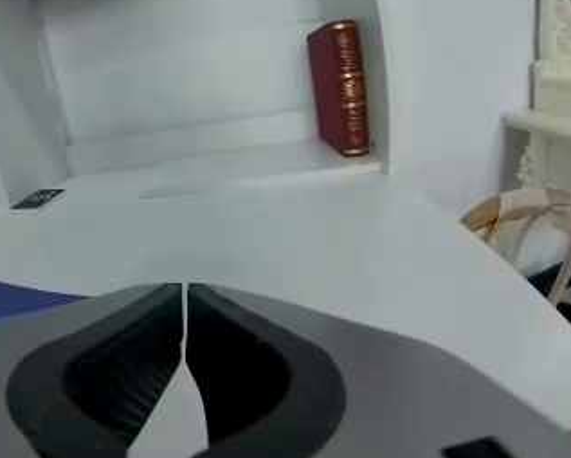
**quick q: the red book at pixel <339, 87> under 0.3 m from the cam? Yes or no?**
No

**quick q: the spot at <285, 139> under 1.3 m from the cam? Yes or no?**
Yes

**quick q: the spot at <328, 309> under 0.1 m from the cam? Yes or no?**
No

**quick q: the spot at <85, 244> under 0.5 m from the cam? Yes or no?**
Yes

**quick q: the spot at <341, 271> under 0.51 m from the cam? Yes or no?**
Yes

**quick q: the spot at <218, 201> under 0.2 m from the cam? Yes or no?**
No

